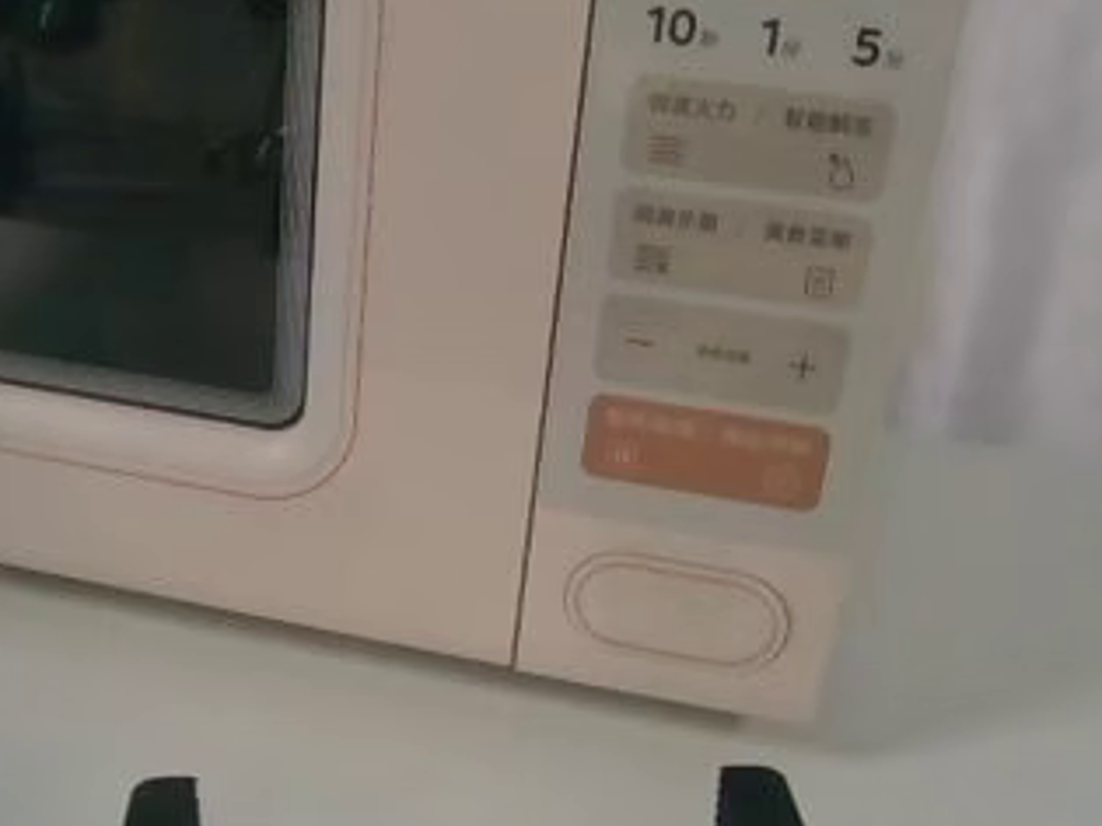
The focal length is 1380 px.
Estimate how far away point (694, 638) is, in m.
0.359
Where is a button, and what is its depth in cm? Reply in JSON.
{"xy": [641, 603], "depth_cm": 35.9}
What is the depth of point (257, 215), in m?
0.353
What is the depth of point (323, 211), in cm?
34.4
